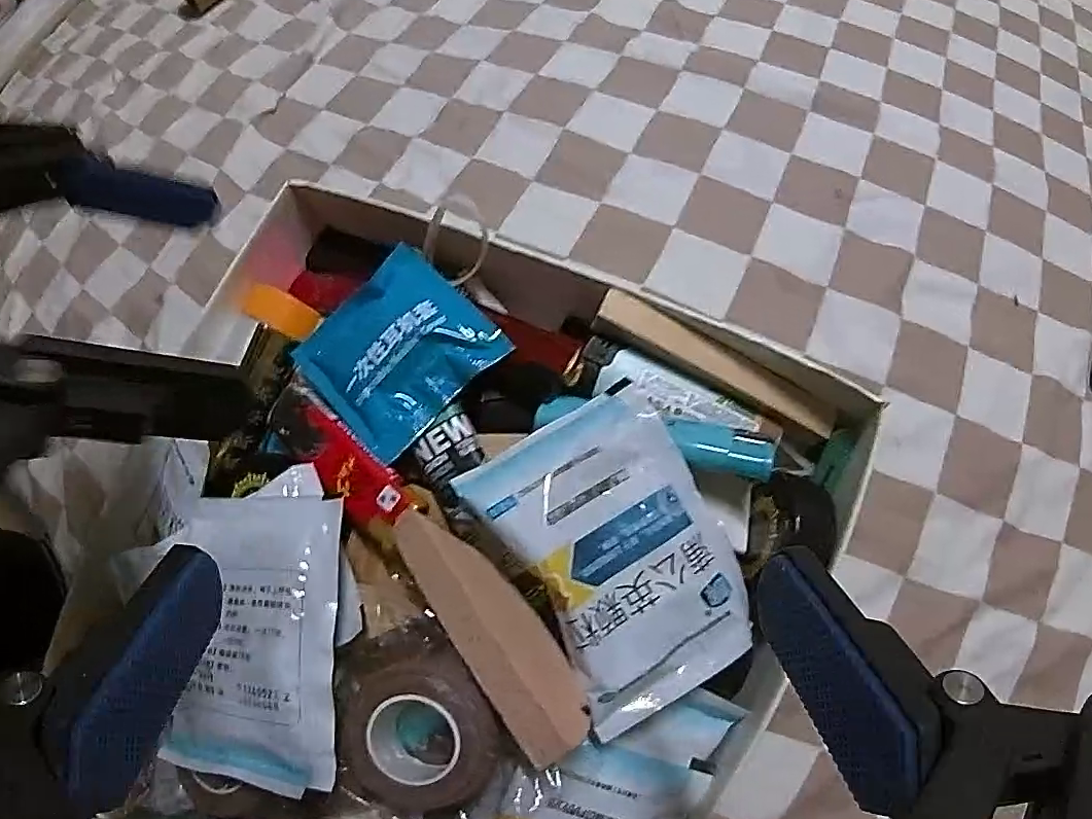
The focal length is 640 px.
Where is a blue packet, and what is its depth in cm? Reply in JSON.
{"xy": [410, 342], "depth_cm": 22.9}
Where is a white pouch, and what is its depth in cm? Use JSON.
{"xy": [598, 504], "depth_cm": 18.8}
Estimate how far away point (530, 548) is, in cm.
18.0
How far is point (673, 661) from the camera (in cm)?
17.6
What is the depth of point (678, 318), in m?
0.219
